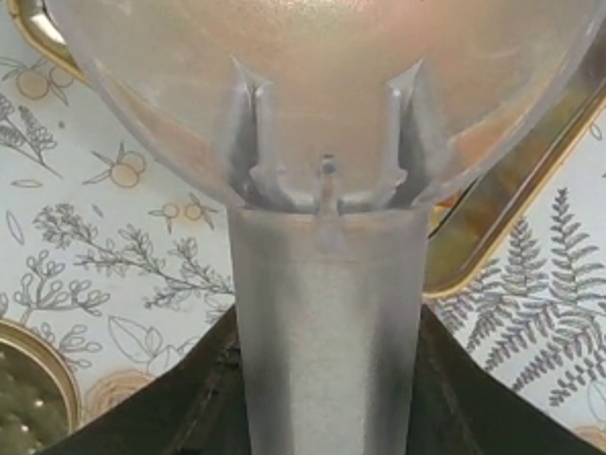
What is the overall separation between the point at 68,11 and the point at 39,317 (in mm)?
267

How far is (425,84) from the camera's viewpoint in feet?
0.27

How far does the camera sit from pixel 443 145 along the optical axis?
8.6 centimetres

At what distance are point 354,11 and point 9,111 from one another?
0.833 feet

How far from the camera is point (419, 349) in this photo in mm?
116

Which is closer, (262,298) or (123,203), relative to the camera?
(262,298)

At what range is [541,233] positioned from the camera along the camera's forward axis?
0.34m

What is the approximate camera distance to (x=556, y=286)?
0.35m

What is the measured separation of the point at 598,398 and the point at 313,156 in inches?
13.14

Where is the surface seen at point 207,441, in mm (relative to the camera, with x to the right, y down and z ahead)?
(-10, 22, 84)

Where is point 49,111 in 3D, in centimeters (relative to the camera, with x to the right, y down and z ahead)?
(-9.5, -4.4, 30.5)

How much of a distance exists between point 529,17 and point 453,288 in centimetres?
25.5

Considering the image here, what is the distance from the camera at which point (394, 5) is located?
0.08 m

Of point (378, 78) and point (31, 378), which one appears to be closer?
point (378, 78)

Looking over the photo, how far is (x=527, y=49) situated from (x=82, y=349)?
287 millimetres

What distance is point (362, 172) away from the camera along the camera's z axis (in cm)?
8.7

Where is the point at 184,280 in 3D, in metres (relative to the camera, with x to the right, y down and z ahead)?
(-0.048, 0.022, 0.332)

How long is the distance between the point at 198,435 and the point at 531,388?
1.018 ft

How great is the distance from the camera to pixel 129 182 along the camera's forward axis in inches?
12.49

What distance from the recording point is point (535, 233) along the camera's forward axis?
345 mm
